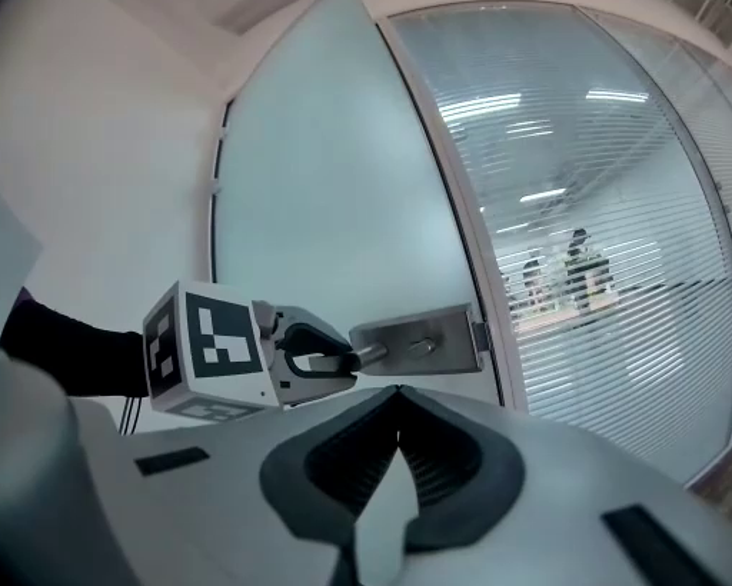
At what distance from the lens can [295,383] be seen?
0.195m

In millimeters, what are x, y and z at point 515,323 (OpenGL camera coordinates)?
(345, -78, -430)

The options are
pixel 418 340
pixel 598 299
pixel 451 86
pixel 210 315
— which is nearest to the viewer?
pixel 210 315

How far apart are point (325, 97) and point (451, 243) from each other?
0.753 m

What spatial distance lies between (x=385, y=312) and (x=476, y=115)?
0.627 meters

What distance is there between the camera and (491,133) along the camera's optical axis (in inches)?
17.34

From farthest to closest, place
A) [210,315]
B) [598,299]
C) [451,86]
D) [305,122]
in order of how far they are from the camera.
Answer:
1. [305,122]
2. [451,86]
3. [598,299]
4. [210,315]

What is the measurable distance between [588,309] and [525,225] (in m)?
0.272

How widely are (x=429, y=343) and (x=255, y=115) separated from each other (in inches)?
48.59

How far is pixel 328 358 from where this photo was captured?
25.7cm

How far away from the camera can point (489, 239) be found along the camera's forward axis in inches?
17.03

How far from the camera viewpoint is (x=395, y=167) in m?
0.552

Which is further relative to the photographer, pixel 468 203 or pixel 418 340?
pixel 468 203

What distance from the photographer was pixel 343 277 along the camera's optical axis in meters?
0.598

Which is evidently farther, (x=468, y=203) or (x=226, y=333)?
(x=468, y=203)

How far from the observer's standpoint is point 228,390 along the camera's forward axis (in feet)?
0.377

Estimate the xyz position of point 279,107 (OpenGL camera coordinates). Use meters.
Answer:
(-0.413, 0.796, -0.749)

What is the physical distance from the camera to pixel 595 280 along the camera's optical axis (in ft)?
1.172

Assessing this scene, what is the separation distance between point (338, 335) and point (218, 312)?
15.6 centimetres

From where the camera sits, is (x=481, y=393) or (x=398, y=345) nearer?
(x=398, y=345)

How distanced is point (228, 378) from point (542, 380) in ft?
1.980

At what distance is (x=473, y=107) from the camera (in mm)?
451

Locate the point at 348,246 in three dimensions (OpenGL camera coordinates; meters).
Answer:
(-0.051, 0.129, -0.596)
